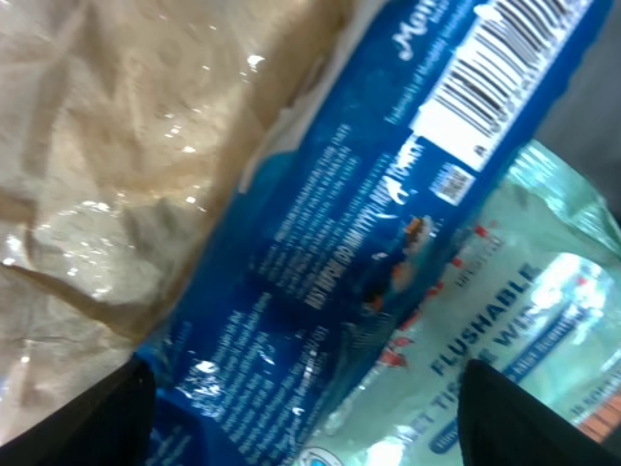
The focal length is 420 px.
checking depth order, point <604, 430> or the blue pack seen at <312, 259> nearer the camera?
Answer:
That would be the blue pack seen at <312, 259>.
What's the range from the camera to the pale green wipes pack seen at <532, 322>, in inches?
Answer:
Maybe 3.7in.
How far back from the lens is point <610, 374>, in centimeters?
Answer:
Approximately 9.6cm.
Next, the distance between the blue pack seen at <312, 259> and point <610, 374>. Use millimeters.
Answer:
Approximately 74mm.
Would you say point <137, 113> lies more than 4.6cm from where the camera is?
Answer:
yep
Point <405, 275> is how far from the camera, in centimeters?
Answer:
Approximately 8.5cm.
